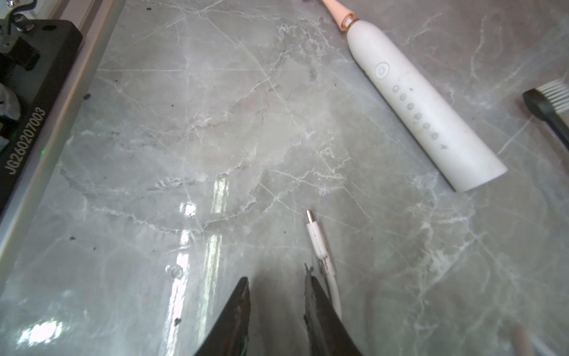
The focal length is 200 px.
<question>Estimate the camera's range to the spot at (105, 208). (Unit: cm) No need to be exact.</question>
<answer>The camera is 12 cm from the spot at (105, 208).</answer>
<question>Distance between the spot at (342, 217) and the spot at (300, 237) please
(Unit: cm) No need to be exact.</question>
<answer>It comes to 3 cm.</answer>
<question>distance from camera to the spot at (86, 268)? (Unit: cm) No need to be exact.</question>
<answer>It's 10 cm away.</answer>
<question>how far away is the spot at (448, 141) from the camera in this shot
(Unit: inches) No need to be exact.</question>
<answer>The spot at (448, 141) sits about 5 in away.</answer>
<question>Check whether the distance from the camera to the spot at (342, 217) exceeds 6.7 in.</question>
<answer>no</answer>
